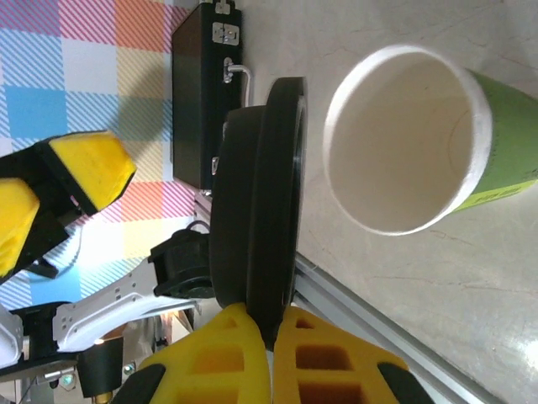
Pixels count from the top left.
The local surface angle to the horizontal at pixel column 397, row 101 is 86 degrees.
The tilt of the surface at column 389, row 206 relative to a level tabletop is 68 degrees.
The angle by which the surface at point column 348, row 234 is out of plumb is 90 degrees.
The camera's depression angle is 30 degrees.
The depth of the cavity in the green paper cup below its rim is 9.7 centimetres.
